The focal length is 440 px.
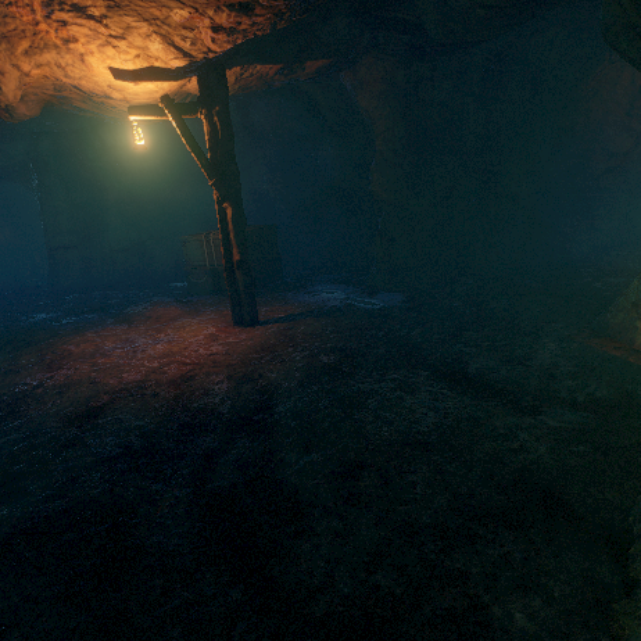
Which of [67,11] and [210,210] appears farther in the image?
[210,210]

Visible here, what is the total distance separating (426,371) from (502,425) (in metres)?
1.68

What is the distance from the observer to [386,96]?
32.5 ft

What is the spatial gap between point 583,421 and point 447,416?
1.26 metres

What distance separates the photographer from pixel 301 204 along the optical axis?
14444 mm

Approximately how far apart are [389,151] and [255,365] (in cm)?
619

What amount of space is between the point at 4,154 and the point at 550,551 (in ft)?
56.0

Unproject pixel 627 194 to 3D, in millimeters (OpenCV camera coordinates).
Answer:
(8385, -3382, 13517)

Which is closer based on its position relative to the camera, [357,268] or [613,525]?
[613,525]

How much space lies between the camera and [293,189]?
1451 centimetres

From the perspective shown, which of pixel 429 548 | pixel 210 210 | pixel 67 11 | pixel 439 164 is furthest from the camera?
pixel 210 210

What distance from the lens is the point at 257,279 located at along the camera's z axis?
12.3m

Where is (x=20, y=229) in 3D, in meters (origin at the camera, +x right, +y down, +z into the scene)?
(-15.54, -4.66, 21.86)

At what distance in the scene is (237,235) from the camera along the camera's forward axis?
862 centimetres

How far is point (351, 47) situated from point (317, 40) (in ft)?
2.68

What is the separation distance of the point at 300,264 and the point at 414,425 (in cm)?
1103

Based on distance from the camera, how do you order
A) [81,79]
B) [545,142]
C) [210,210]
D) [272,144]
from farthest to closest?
[210,210] > [272,144] > [545,142] > [81,79]

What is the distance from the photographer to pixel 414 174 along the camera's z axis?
34.3 ft

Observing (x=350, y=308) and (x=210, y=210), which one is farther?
(x=210, y=210)

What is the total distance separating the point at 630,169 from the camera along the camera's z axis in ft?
43.6

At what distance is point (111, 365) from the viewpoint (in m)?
7.29

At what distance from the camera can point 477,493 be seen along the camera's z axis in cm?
365

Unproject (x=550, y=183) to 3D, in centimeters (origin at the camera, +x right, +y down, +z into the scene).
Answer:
(583, -345, 1242)
